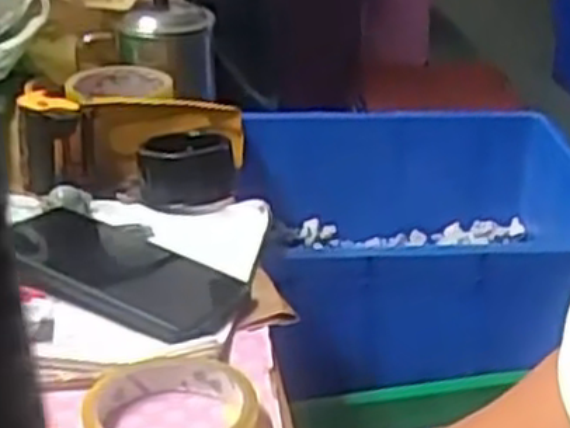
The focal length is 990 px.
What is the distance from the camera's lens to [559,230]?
1.562m

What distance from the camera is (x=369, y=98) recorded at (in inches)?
100.88

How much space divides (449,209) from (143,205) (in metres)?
0.904

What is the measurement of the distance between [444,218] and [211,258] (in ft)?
2.978

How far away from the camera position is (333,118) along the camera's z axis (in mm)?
1521

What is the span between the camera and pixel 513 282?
3.814 ft

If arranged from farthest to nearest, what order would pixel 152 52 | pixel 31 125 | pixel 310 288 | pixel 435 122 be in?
pixel 435 122 > pixel 310 288 > pixel 152 52 > pixel 31 125

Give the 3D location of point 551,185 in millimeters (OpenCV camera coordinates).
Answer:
(418, -45, 1537)

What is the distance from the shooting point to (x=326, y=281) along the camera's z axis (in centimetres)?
108.2

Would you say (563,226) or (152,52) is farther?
(563,226)

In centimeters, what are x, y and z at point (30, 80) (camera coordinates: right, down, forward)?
(-25.9, -13.5, 105.4)

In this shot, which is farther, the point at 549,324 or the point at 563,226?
the point at 563,226

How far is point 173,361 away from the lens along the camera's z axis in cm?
57.2

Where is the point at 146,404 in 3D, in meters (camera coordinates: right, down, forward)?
(-0.077, 0.107, 0.560)

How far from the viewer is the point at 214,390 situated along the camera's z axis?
0.564m

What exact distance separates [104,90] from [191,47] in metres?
0.104

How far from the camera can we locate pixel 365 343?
1144 millimetres

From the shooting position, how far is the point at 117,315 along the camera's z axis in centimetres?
63.0

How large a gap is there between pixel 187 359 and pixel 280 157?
3.025 ft

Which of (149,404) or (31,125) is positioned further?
(31,125)

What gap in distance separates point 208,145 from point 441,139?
2.603 ft

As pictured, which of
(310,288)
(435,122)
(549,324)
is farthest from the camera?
(435,122)

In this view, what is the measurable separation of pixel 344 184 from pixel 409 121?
0.463 feet
